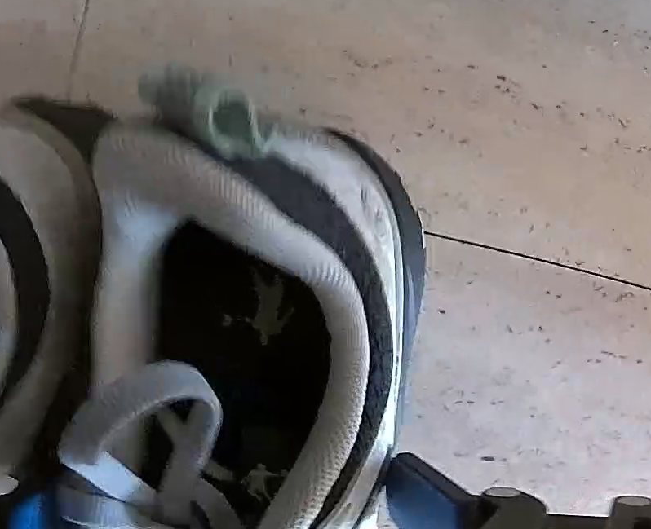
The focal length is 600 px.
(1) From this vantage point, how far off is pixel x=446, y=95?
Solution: ~21.1 cm
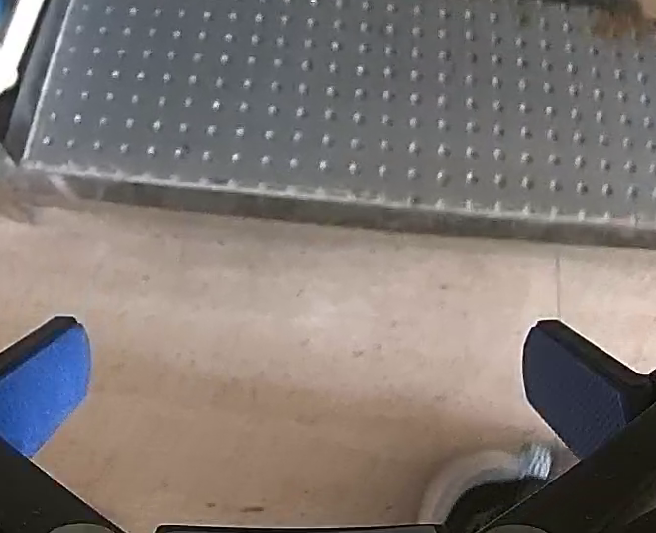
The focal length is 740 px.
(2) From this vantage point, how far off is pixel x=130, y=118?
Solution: ~53.6 cm
